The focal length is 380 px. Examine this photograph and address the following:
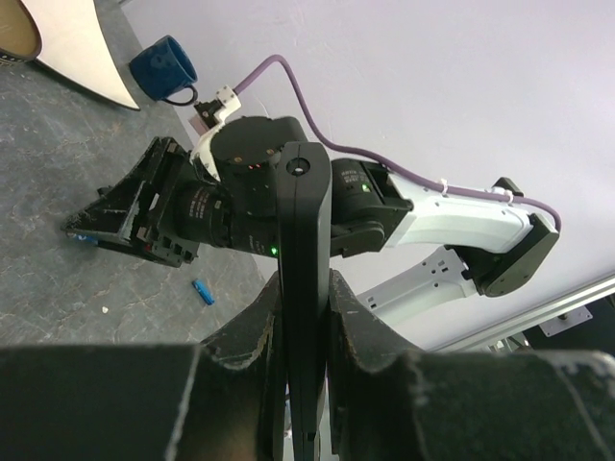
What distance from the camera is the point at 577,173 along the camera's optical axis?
77.8cm

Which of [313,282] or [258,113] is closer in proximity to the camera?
[313,282]

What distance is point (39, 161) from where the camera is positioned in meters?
0.362

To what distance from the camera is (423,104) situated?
783mm

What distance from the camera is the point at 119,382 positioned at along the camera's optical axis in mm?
32

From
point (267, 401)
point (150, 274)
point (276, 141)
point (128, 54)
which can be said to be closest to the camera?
point (267, 401)

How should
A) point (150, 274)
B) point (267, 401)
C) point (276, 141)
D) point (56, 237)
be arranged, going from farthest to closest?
point (150, 274), point (56, 237), point (276, 141), point (267, 401)

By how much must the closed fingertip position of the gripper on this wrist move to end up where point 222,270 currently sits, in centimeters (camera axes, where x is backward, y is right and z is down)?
(-48.9, -15.2, 4.7)

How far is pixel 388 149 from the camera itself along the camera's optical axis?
2.630ft

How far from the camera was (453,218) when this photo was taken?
366mm

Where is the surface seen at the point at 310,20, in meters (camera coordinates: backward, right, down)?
(-0.778, -0.006, -0.438)

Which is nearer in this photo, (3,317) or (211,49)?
(3,317)

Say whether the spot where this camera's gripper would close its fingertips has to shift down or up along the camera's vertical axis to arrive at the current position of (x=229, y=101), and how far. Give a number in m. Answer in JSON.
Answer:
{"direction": "up", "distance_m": 0.145}

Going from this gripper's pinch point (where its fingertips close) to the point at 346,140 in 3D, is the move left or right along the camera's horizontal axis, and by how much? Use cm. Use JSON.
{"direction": "right", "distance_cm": 7.3}

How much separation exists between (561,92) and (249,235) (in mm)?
769

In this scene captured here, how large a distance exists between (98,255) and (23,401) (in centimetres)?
39.8

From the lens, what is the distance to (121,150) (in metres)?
0.511

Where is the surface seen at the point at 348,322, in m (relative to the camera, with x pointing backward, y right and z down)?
(-0.096, 0.009, 0.023)

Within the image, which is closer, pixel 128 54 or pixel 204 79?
pixel 128 54

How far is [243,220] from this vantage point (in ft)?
1.011

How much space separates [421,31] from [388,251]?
0.463 metres

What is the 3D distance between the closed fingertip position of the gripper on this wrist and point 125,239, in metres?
0.221

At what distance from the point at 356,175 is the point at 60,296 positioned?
0.889ft

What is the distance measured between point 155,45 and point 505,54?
67.6 cm

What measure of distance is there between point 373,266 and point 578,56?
0.592 meters

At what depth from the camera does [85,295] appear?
33.7 centimetres

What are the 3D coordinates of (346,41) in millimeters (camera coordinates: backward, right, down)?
(-778, 68, -394)
